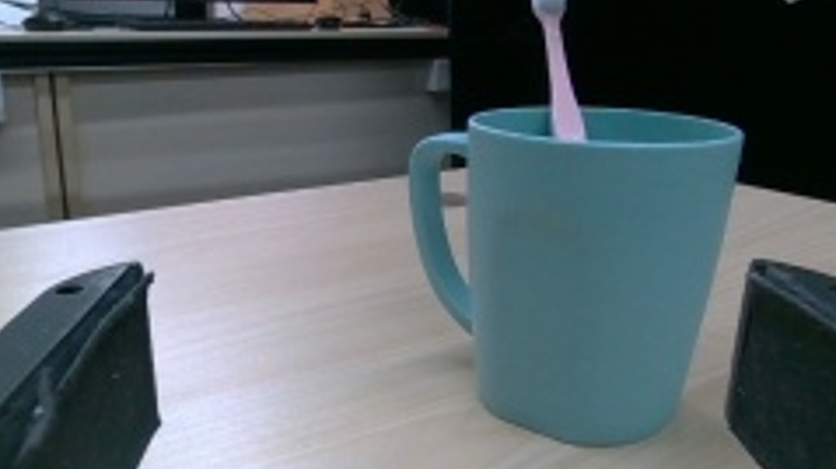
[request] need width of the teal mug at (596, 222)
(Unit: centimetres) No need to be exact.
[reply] My estimate is 10cm.
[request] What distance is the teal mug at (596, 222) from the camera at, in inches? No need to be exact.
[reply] It's roughly 9in from the lens.
